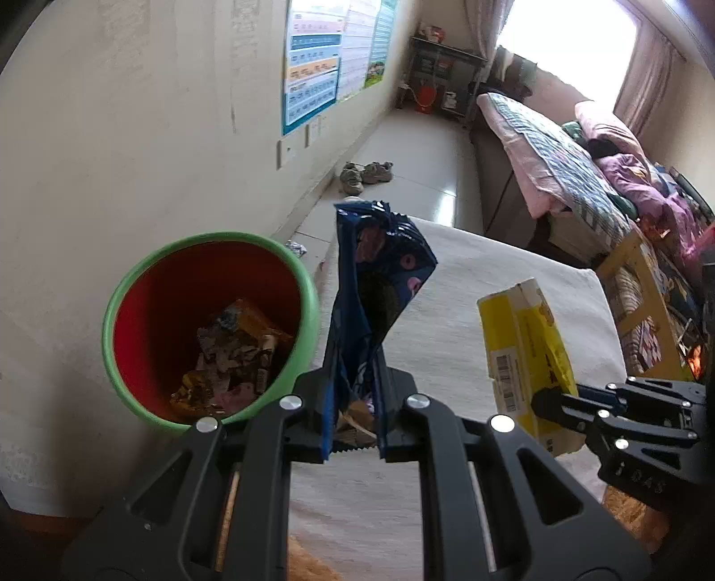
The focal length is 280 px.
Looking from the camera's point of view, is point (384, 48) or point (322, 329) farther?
point (384, 48)

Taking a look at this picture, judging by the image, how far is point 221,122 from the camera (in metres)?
0.410

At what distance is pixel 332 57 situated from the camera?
0.677m

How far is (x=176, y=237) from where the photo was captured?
16.54 inches

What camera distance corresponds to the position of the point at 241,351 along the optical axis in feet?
1.199

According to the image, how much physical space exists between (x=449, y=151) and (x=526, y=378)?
6.028ft

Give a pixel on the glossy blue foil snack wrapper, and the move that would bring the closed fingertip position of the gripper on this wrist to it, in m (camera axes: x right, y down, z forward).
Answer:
[380,277], offset (0.009, -0.036, -0.026)

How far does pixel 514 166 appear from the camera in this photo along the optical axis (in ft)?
2.676

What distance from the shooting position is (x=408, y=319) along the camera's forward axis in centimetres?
30.1

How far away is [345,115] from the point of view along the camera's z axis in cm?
103.0

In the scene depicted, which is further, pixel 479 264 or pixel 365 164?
pixel 365 164

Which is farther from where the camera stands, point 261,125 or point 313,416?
point 261,125

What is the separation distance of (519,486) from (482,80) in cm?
284.9

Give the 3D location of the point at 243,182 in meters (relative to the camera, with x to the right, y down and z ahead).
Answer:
(-0.261, -0.230, 0.571)

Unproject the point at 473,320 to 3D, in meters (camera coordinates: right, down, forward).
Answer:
(0.143, 0.047, 0.312)

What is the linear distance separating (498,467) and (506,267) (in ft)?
1.259

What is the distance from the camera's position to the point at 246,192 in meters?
0.600

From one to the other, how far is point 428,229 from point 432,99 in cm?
230.6
